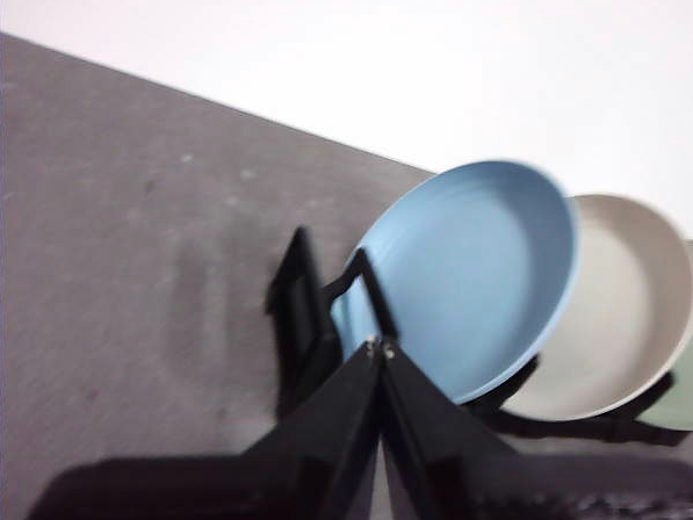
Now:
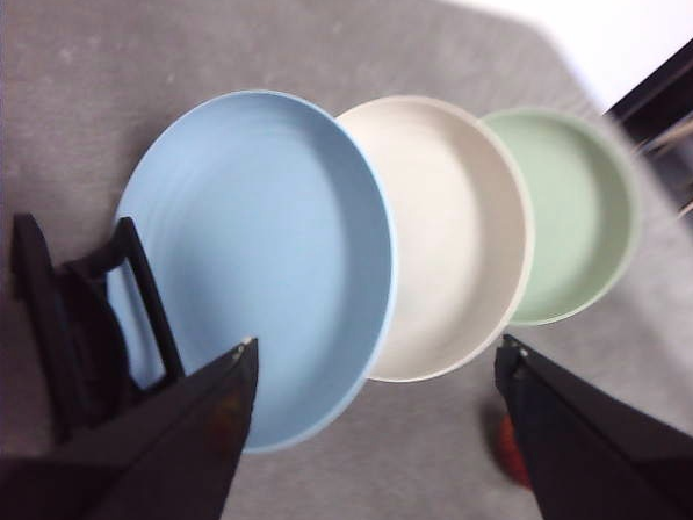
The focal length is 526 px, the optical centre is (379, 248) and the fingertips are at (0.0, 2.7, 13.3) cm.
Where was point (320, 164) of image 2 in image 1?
[515, 214]
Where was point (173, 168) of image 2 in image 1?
[393, 233]
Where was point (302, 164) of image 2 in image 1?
[498, 217]
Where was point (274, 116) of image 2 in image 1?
[483, 181]
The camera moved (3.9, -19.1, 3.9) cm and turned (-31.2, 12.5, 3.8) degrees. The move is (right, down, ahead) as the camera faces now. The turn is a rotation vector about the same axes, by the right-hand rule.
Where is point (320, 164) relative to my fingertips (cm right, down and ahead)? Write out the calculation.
Match in image 1: (515, 214)
Lens distortion: small
Corrected for the turn = (515, 214) rotated by (31.2, -12.5, -3.8) degrees = (397, -120)
Shift in y = -120 − 164 = -284 px
Pixels from centre = -120 − 248 = -368 px
Depth = (focal length × move down − pixels from centre × move ahead) / shift = (526 × (-19.1) − (-368) × 3.9) / (-284) = (-10046.6 − (-1435.2)) / (-284) = -8611.4 / (-284) = 30.3 cm
Right of the camera = (x − centre x) × depth / focal length = (320 − 379) × 30.3 / 526 = -3.4 cm
Down from the camera = (y − centre y) × depth / focal length = (164 − 248) × 30.3 / 526 = -4.8 cm
From the fingertips = (right, down, depth) − fingertips = (-3.4, -4.8, 30.3) − (0.0, 2.7, 13.3) = (-3.4, -7.5, 17.0) cm
Between the fingers? no
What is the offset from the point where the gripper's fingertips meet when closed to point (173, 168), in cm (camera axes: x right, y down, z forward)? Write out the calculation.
Match in image 1: (393, 233)
Lens distortion: small
Corrected for the turn = (393, 233) rotated by (31.2, -12.5, -3.8) degrees = (253, -93)
Shift in y = -93 − 168 = -261 px
Pixels from centre = -93 − 248 = -341 px
Depth = (focal length × move down − pixels from centre × move ahead) / shift = (526 × (-19.1) − (-341) × 3.9) / (-261) = (-10046.6 − (-1329.9)) / (-261) = -8716.7 / (-261) = 33.4 cm
Right of the camera = (x − centre x) × depth / focal length = (173 − 379) × 33.4 / 526 = -13.1 cm
Down from the camera = (y − centre y) × depth / focal length = (168 − 248) × 33.4 / 526 = -5.1 cm
From the fingertips = (right, down, depth) − fingertips = (-13.1, -5.1, 33.4) − (0.0, 2.7, 13.3) = (-13.1, -7.8, 20.1) cm
Between the fingers? no
